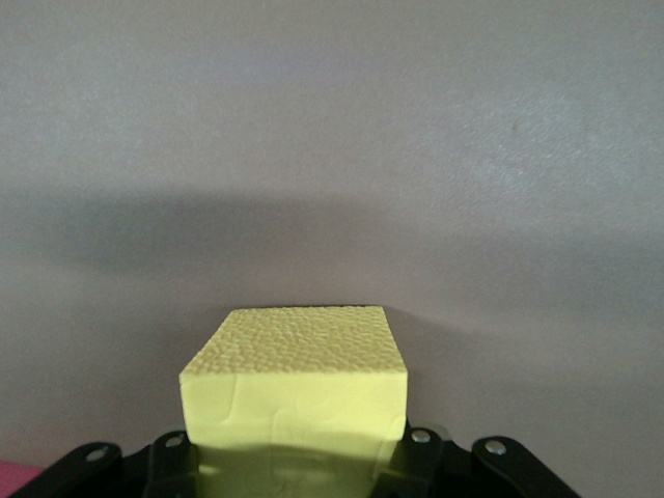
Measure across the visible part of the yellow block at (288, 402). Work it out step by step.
Actual size ≈ 5.9 cm
Edges: (183, 402), (405, 402)
Size in the image = 405 − 183 = 222 px
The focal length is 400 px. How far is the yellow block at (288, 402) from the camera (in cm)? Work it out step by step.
Distance = focal length × actual size ÷ size in the image = 400 × 5.9 ÷ 222 = 10.6 cm
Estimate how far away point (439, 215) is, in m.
0.158
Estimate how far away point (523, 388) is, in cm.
16.7
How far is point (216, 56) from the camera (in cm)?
15.3
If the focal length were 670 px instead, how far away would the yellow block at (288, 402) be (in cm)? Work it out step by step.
Distance = focal length × actual size ÷ size in the image = 670 × 5.9 ÷ 222 = 17.8 cm
